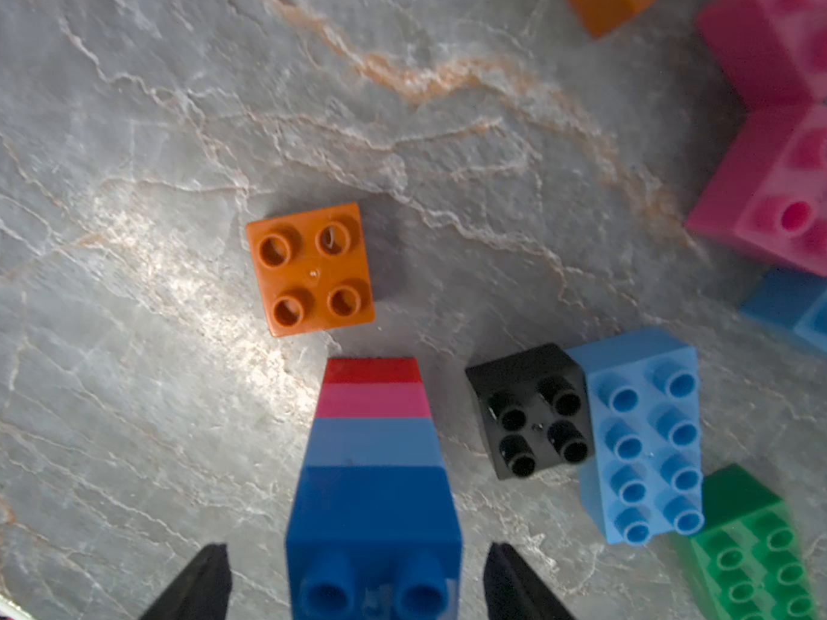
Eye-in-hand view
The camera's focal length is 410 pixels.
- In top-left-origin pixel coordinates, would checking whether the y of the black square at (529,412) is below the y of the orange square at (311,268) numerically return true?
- No.
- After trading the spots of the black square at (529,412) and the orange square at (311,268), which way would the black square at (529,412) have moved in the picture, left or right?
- Left.
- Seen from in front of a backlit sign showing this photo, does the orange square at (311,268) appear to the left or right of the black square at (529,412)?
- Left.
